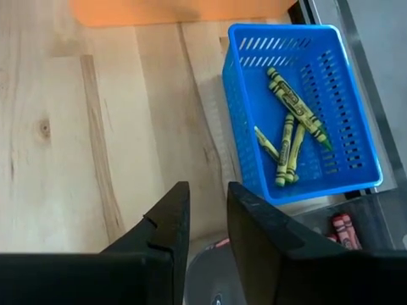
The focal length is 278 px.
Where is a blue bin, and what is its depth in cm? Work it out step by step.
Location: (359, 145)
Edge pixels: (281, 25), (316, 196)
Span in pixels = √((316 - 281)² + (196 - 25)²) = 175 px
Real span ≈ 15.0 cm
Distance from the camera = focal length · real span / span in pixels = 278 · 15.0 / 175 = 23.8 cm
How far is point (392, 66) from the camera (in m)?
1.519
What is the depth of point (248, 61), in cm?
27.8
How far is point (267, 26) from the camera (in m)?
0.239
